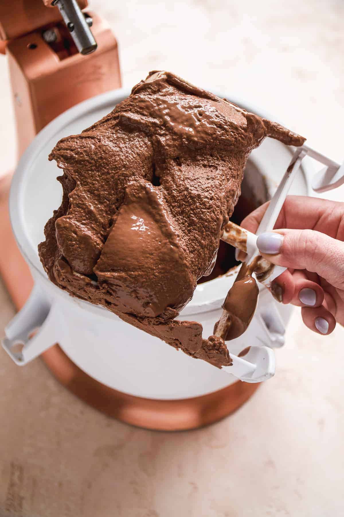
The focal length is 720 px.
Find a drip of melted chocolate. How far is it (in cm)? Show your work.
Location: (239, 304)
Edges: (227, 340), (256, 257)
Apparent size = √((256 − 227)² + (340 − 257)²) = 88 px
Real size ≈ 5.6 cm
Depth = focal length × real size / apparent size = 720 × 5.6 / 88 = 45.8 cm
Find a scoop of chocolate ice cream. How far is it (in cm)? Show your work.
Location: (152, 204)
Edges: (115, 312), (191, 86)
Apparent size = √((191 − 115)² + (312 − 86)²) = 238 px
Real size ≈ 13.6 cm
Depth = focal length × real size / apparent size = 720 × 13.6 / 238 = 41.1 cm
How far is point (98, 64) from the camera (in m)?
0.592
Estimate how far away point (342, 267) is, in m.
0.482
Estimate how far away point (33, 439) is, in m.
0.660
